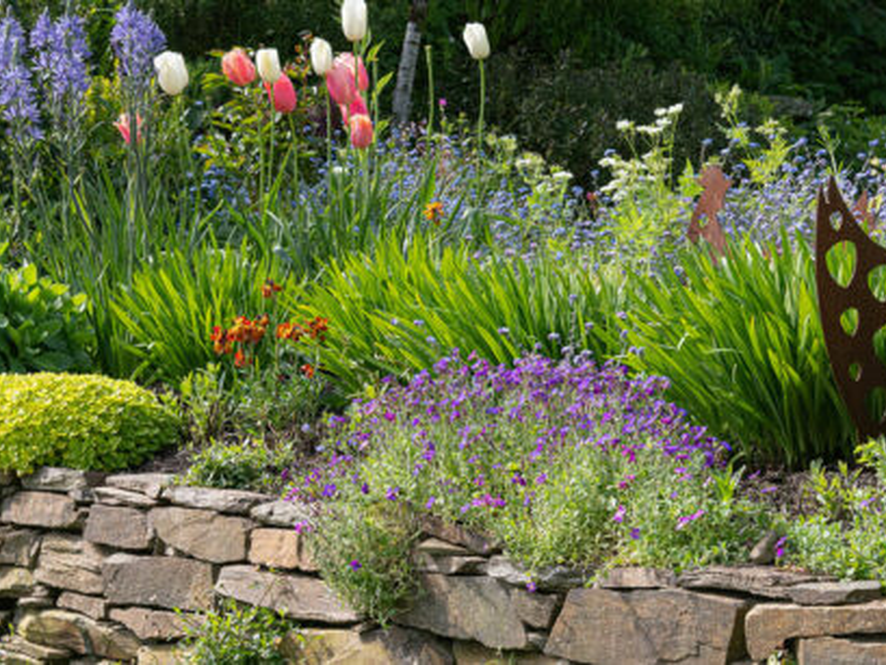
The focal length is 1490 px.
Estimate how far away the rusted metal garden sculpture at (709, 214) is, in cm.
496.1
